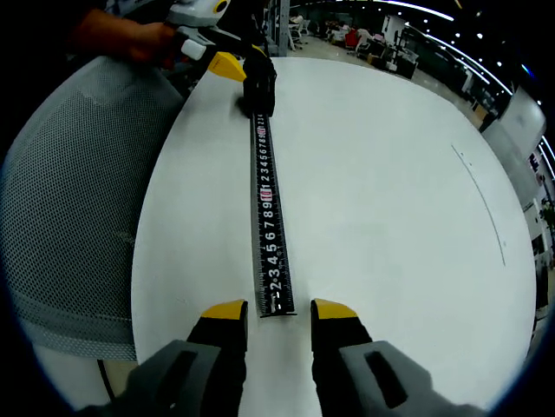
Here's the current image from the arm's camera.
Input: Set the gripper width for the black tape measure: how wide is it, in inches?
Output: 1.0 inches.
